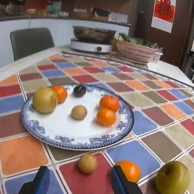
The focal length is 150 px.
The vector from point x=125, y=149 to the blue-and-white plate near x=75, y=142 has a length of 8 centimetres.
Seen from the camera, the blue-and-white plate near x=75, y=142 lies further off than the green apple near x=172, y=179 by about 6 centimetres.
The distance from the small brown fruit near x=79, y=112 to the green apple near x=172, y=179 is 19 centimetres.
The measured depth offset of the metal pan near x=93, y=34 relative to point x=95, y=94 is 40 centimetres.
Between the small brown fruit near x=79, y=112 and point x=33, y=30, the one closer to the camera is the small brown fruit near x=79, y=112.
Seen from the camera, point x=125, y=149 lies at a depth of 23 centimetres.
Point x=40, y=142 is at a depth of 21 centimetres.
